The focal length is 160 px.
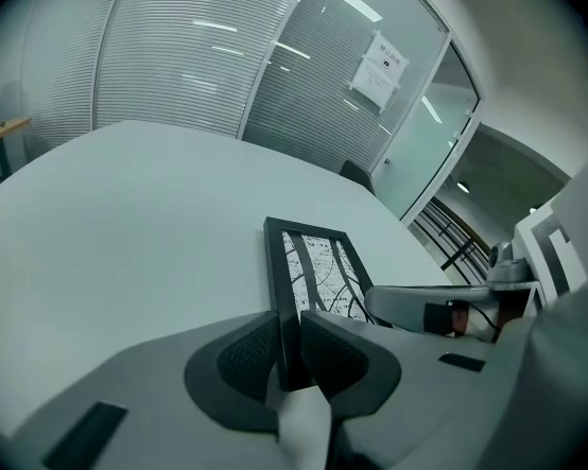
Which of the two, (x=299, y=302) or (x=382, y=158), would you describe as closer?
(x=299, y=302)

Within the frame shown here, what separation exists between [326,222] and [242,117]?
3.134 feet

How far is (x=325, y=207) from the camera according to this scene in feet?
1.10

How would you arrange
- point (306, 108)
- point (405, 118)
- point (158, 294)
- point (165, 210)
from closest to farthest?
point (158, 294)
point (165, 210)
point (306, 108)
point (405, 118)

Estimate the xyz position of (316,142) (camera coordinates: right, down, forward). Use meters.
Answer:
(0.167, -0.666, 1.063)

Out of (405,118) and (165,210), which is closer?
(165,210)

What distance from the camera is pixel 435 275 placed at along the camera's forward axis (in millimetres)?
345

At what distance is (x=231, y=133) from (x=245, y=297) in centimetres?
107.8

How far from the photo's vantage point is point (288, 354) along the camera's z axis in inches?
3.84

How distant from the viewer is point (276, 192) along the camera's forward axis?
0.29 meters

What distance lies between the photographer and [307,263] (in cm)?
14.5

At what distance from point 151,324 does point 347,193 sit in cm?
53.1

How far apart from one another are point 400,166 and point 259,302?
266.6 centimetres

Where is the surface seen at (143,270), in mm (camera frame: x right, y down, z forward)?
(-124, 29, 101)

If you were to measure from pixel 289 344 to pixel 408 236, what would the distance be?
0.53 meters

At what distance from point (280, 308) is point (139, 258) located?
129mm

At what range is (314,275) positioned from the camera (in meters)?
0.14

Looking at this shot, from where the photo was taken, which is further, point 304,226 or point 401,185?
point 401,185

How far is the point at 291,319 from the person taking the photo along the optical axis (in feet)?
0.36

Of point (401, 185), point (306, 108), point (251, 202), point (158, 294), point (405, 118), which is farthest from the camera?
point (401, 185)

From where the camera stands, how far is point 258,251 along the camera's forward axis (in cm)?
17.1

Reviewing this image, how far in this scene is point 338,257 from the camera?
6.40 inches

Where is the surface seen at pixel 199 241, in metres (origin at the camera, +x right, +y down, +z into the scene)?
(-0.096, 0.006, 0.147)
